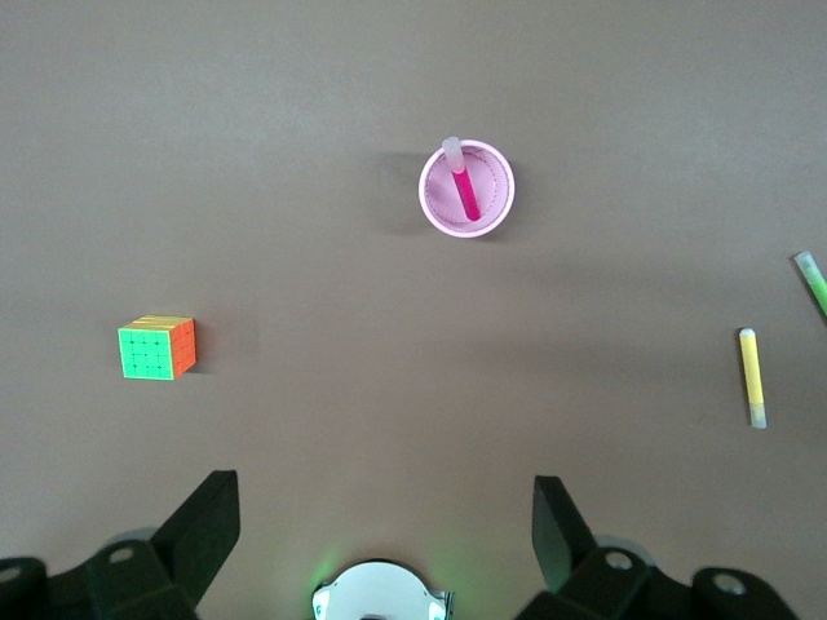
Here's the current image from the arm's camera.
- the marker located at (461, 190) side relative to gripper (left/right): Right
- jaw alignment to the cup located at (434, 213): Right: 3 centimeters, then up: 14 centimeters
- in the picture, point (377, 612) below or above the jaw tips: Below
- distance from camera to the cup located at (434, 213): 51 centimeters
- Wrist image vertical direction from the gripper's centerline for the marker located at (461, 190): Up
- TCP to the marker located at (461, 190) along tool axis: 36 centimeters
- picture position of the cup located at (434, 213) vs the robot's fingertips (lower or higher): Higher
